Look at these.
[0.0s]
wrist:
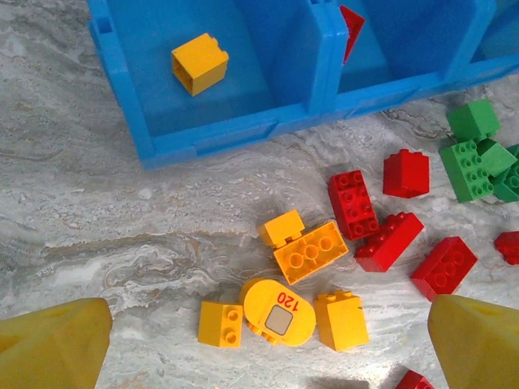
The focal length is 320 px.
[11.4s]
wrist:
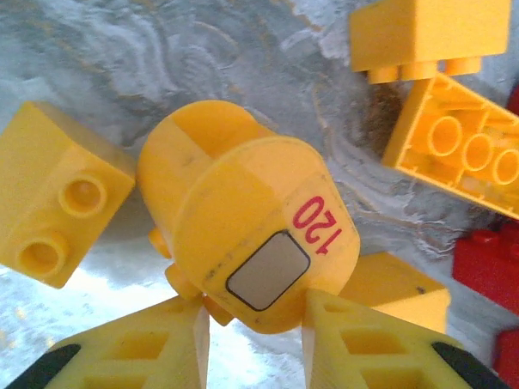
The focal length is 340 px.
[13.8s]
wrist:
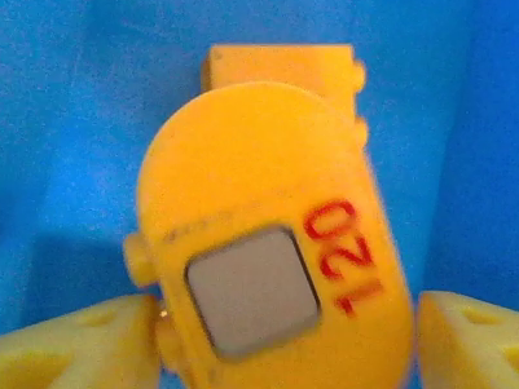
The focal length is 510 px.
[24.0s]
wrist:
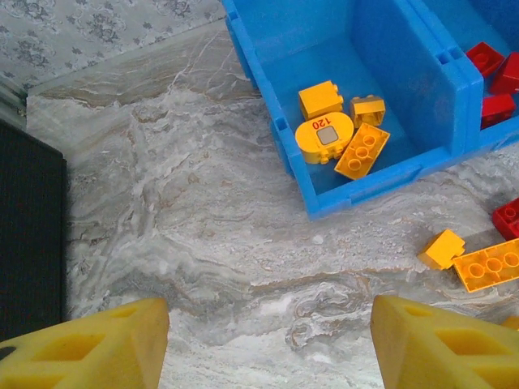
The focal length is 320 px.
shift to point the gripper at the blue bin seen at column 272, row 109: Right: 0.4cm, up: 2.0cm.
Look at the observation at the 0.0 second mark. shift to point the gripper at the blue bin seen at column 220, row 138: Left: 3.8cm, up: 0.3cm.
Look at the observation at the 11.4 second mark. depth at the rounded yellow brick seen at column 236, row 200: 7.0cm.
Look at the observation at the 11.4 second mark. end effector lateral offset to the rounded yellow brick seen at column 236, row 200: Left: 0.4cm.
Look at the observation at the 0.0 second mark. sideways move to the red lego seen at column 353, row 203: Right: 8.2cm.
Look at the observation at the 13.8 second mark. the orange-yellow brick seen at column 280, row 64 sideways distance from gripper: Left: 0.2cm.
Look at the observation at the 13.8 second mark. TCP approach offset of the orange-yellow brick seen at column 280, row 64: 5.8cm.
